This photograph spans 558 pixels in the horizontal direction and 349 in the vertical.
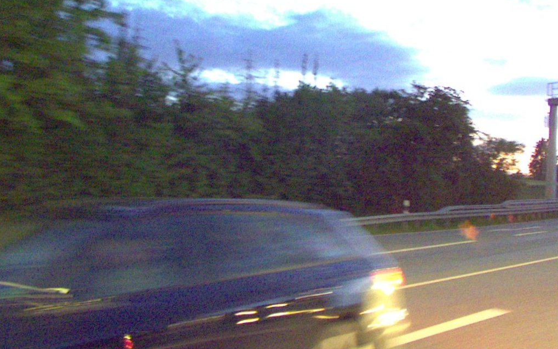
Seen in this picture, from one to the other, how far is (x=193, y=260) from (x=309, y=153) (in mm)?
22122

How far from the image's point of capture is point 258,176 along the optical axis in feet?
78.4

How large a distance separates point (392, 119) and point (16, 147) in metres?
19.9

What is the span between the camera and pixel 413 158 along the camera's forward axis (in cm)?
3124

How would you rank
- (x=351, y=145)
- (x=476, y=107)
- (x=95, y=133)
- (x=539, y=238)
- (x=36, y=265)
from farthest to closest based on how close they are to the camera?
(x=476, y=107) → (x=351, y=145) → (x=95, y=133) → (x=539, y=238) → (x=36, y=265)

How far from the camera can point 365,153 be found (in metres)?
28.3

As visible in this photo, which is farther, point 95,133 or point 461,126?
point 461,126

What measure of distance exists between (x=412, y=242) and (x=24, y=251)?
1495cm

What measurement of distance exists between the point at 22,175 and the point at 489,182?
29.5 m

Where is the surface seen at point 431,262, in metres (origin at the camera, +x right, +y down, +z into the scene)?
(3.30, 1.85, 12.17)

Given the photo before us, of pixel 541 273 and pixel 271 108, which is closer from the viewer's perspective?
pixel 541 273

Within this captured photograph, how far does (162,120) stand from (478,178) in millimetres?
21497

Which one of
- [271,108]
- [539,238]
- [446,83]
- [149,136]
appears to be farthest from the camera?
[446,83]

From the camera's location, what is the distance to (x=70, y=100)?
780 inches

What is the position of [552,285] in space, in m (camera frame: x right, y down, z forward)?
(4.35, 1.71, 9.03)

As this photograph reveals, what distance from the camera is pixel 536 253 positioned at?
13638mm

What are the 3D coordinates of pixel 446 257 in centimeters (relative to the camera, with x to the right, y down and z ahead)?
(391, 188, 1313)

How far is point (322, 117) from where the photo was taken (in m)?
26.0

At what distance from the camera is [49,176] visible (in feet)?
61.7

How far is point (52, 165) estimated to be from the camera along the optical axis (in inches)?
728

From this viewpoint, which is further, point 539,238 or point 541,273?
point 539,238

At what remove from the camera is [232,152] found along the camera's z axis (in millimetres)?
23766

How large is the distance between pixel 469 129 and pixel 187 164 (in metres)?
17.8
